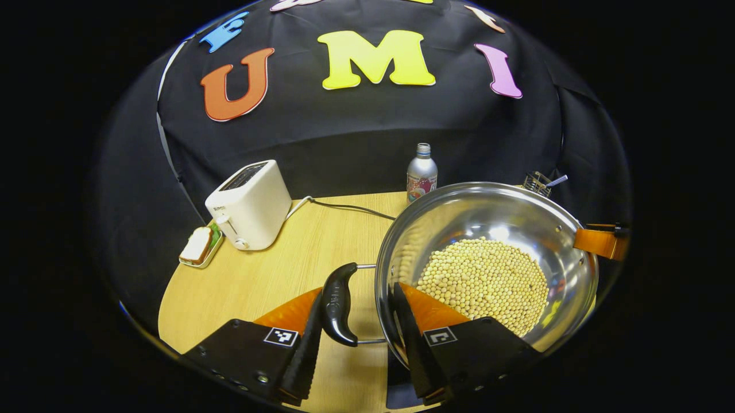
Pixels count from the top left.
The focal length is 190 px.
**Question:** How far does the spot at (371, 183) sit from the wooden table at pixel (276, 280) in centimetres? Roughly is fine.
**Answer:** ~45 cm

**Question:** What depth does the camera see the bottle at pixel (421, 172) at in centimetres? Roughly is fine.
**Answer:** 32 cm.

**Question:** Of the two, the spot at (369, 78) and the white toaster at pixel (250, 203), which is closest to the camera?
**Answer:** I'd say the white toaster at pixel (250, 203).

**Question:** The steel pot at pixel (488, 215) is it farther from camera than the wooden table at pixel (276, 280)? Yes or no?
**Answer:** No

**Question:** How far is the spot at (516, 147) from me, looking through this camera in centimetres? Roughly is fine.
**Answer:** Estimated at 49 cm.

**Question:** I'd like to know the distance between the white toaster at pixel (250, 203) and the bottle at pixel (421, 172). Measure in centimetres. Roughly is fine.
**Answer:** 33 cm

